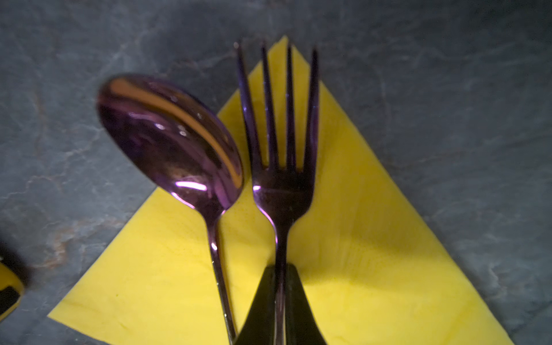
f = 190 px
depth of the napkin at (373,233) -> 0.078 metres
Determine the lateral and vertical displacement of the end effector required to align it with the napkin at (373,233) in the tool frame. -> right 0.039 metres / up 0.030 metres
